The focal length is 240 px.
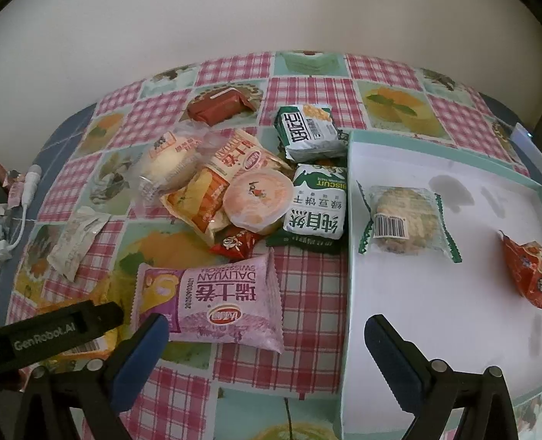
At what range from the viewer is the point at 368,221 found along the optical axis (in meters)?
0.159

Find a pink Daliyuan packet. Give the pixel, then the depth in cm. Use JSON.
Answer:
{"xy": [214, 304], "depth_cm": 12.3}

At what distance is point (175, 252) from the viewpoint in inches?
7.25

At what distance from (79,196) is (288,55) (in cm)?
38.8

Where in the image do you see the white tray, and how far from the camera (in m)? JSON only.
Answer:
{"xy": [349, 243], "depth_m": 0.140}

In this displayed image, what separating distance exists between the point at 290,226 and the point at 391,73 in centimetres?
34.1

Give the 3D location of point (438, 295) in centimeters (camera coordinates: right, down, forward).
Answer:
(12.6, 5.2, 13.7)

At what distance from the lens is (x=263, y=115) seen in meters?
0.268

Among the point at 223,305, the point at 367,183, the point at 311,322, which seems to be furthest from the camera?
the point at 367,183

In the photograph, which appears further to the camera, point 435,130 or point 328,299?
point 435,130

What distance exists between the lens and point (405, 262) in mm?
153

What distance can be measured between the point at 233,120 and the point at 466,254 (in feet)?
0.935

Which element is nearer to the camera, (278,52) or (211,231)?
(211,231)

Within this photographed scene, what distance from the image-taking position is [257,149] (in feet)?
0.610

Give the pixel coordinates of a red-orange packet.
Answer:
(532, 278)

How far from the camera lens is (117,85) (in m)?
0.430

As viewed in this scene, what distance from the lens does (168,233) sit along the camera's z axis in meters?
0.195

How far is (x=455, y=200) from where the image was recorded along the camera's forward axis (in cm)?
17.7

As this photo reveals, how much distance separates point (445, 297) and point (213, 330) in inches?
6.51

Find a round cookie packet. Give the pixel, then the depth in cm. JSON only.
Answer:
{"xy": [403, 221], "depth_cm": 14.9}

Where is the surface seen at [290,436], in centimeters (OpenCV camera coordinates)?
(1.4, 13.7, 10.3)
